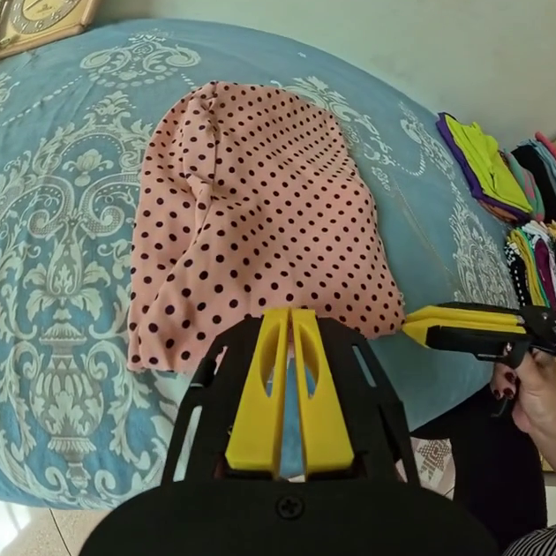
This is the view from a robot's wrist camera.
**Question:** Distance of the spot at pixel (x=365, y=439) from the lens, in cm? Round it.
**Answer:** 6

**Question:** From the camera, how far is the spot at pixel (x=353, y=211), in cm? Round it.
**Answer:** 32

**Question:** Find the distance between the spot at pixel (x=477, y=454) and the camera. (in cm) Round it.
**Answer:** 31

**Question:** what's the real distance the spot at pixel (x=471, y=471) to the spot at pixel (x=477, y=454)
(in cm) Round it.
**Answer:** 4

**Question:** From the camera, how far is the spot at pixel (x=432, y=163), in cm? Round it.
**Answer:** 61

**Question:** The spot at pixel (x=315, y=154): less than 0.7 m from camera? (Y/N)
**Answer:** Y

